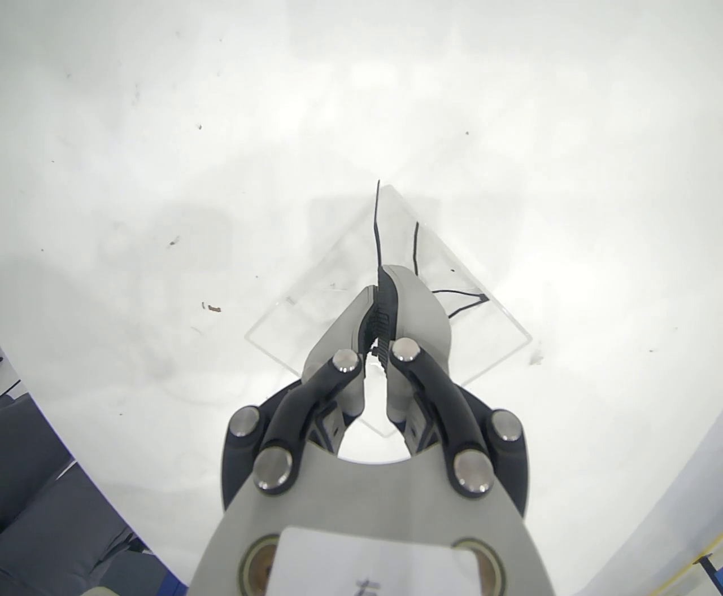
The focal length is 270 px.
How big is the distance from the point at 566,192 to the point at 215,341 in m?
0.215

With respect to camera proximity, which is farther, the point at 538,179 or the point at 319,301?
the point at 319,301

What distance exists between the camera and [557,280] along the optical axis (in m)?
0.148

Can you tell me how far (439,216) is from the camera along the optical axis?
13.7 centimetres

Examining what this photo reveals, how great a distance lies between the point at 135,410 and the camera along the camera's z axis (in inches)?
7.87

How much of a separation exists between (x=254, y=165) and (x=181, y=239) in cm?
6.0

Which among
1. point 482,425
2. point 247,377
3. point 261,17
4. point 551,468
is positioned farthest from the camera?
point 551,468

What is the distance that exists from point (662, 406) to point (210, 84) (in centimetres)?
33.8

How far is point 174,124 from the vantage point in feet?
0.402

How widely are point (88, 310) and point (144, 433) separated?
0.117 meters

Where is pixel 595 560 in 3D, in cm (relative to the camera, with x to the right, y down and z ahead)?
(25.7, 31.7, 27.5)

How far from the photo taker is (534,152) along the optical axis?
124 mm

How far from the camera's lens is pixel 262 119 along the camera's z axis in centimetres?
12.1

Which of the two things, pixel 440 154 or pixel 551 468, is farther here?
pixel 551 468

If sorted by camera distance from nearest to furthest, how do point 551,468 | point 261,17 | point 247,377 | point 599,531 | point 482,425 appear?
point 482,425
point 261,17
point 247,377
point 551,468
point 599,531

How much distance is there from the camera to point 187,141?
12.5 cm

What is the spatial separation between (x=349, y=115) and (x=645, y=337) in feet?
0.694

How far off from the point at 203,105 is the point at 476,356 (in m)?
0.199

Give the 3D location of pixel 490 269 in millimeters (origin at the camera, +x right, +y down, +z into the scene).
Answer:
(65, -8, 146)

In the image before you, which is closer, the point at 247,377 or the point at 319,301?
the point at 319,301

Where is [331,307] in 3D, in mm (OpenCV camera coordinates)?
(-22, 13, 158)

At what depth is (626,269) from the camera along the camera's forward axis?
0.143 metres

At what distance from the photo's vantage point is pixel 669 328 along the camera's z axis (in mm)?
156
